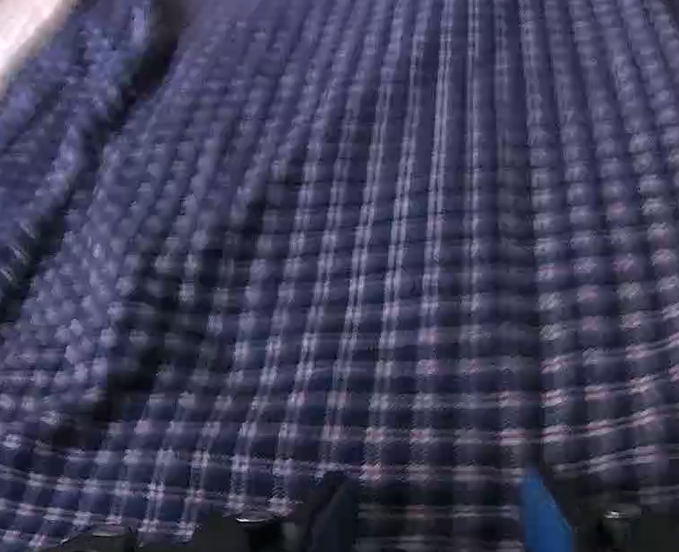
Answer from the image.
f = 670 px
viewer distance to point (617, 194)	174 mm
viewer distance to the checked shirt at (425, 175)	199 mm
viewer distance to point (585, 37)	229 mm
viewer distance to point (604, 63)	215 mm
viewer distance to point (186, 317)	190 mm
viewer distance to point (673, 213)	163 mm
